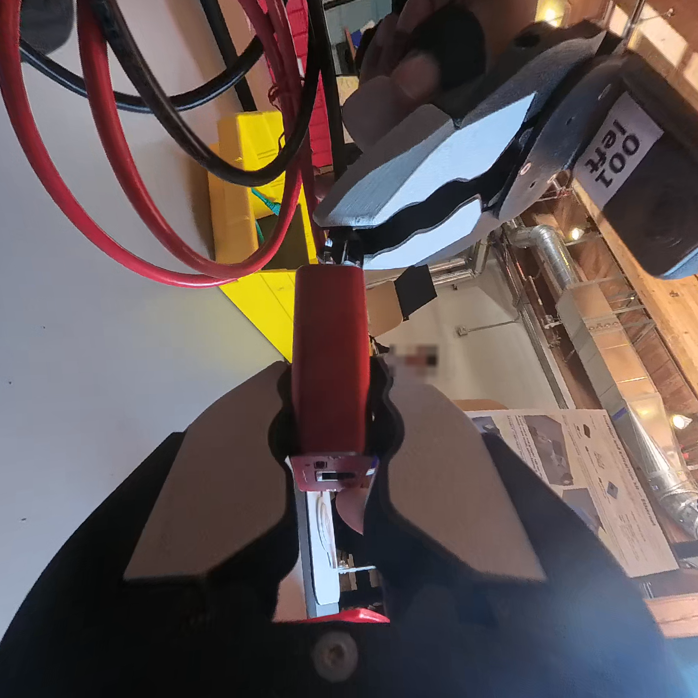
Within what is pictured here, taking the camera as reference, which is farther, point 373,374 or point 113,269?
point 113,269

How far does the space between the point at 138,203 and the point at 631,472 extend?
2.775ft

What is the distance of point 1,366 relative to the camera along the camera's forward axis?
0.146 m

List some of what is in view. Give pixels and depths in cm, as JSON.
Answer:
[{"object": "switch", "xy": [326, 353], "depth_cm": 11.0}]

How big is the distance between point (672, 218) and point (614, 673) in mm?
187

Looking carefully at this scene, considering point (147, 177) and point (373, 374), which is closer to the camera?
point (373, 374)

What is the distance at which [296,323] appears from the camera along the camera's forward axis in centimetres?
11.6

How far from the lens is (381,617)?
30.3 centimetres

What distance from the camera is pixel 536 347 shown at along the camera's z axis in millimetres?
5055

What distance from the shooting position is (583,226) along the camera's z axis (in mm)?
4513

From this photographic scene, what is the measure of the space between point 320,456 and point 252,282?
320mm

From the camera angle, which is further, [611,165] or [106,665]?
[611,165]

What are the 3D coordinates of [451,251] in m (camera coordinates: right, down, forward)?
(0.053, -0.050, 0.210)

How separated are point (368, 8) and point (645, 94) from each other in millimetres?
5363

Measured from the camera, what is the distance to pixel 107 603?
53 mm

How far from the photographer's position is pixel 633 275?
333.7 centimetres

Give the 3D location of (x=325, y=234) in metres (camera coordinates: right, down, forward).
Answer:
(-0.011, -0.049, 0.173)

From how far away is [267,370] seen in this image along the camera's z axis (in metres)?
0.117
